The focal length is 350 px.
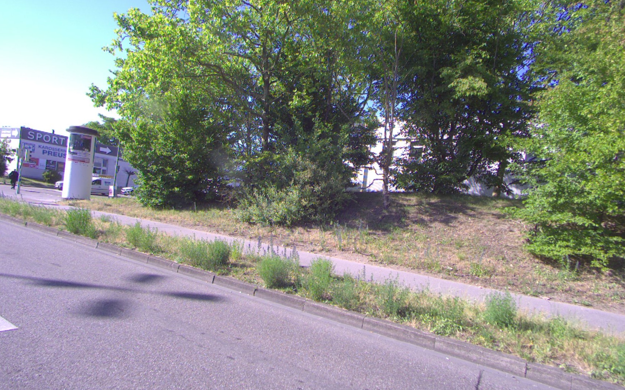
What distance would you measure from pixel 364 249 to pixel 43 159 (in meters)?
51.7

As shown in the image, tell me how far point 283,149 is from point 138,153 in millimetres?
6677

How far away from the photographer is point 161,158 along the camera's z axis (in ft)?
50.8

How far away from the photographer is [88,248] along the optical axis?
8494 millimetres

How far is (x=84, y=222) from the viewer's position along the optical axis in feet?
31.1

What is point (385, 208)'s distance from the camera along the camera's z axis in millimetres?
13146

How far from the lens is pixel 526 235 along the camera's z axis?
1017cm

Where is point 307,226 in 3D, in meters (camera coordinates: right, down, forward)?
(-0.19, 1.08, 12.63)

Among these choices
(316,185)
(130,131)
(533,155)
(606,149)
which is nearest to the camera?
(606,149)

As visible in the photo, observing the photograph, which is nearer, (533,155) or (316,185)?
(533,155)

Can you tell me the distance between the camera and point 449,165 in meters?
14.0

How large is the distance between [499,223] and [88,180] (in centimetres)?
2069

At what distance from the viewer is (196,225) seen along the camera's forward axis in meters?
13.2

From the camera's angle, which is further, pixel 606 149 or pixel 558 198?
pixel 558 198

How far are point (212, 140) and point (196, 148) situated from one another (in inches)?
42.7

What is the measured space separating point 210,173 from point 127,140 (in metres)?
4.93

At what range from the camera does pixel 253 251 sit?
9.38m

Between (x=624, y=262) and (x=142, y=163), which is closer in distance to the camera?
(x=624, y=262)

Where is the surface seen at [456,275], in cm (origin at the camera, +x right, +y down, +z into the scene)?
(350, 188, 853)

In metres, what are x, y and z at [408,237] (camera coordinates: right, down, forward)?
(3.00, 1.29, 11.03)

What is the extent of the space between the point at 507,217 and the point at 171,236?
32.5 ft

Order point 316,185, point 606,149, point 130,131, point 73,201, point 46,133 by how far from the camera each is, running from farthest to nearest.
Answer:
1. point 46,133
2. point 73,201
3. point 130,131
4. point 316,185
5. point 606,149

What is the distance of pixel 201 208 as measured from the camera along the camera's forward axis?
51.6 ft
